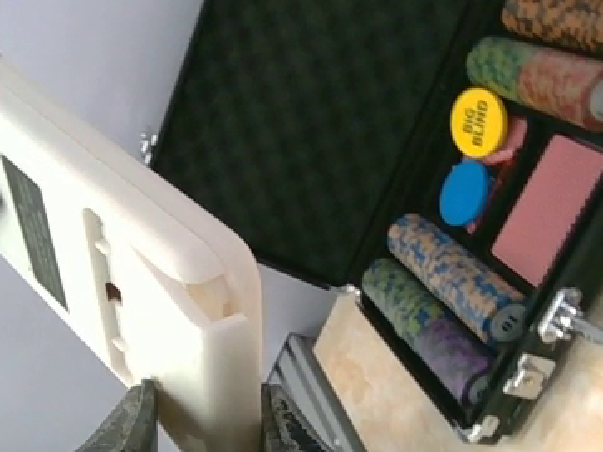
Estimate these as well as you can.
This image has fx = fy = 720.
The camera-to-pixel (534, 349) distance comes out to 0.443 m.
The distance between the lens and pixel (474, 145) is 0.559 m.
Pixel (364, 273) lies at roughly 0.629 m from the camera.
